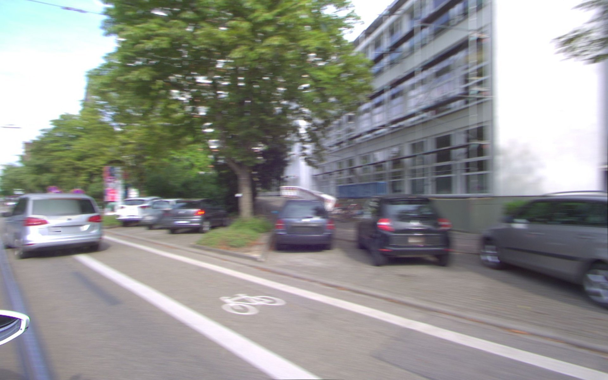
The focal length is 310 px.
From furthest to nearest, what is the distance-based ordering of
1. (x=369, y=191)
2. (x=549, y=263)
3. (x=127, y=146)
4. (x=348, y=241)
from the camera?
(x=127, y=146), (x=369, y=191), (x=348, y=241), (x=549, y=263)

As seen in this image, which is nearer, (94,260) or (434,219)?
(434,219)

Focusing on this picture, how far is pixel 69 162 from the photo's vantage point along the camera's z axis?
31.3m

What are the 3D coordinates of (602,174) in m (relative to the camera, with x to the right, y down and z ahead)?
(13.55, -0.91, 14.13)

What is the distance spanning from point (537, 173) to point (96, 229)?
629 inches

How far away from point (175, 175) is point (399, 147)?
20358 millimetres

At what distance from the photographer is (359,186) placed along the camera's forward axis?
18994mm

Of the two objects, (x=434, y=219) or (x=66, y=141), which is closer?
(x=434, y=219)

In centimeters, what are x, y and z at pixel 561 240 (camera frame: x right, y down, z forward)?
(389, 65, 470)

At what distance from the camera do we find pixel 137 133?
20.3 m

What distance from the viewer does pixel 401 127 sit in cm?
1732

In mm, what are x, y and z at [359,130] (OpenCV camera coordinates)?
(3981, -4487, 22282)

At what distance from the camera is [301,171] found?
2910 cm

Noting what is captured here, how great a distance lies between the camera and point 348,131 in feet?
86.9

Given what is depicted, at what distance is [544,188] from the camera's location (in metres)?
12.8

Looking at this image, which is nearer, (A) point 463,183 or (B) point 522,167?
(B) point 522,167

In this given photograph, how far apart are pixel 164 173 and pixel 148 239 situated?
15.2 meters

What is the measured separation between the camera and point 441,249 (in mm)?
6400

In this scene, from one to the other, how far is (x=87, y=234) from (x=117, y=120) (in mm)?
16027

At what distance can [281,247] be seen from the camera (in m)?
8.93

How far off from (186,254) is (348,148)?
1720cm

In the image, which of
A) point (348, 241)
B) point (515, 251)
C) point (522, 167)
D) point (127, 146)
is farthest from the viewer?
point (127, 146)

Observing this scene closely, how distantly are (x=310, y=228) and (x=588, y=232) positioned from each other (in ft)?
17.6
